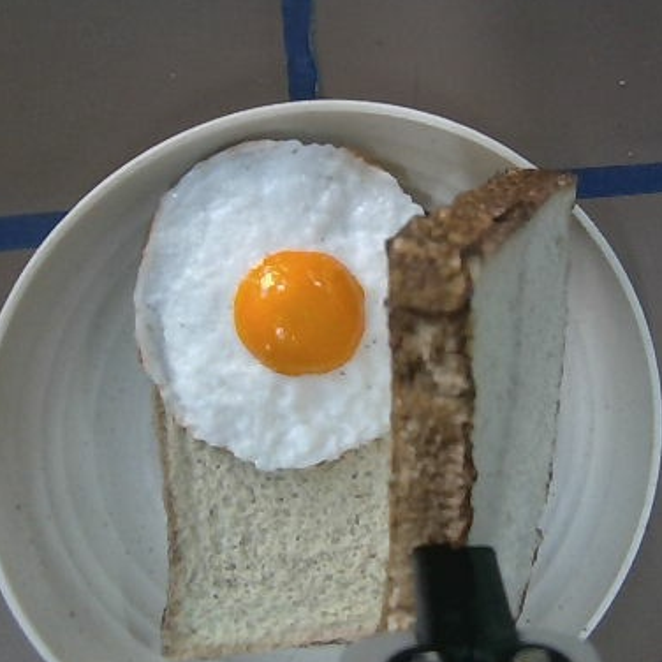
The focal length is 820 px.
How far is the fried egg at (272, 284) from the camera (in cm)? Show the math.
True size ≈ 8.8 cm
Edge pixels: (247, 457), (293, 140)
Size in pixels = √((293 − 247)² + (457 − 140)²) = 320 px
Distance = focal length × true size ÷ size in pixels = 820 × 8.8 ÷ 320 = 22.6 cm
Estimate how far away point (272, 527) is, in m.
0.24
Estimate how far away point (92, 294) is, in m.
0.23
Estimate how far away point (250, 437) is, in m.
0.23
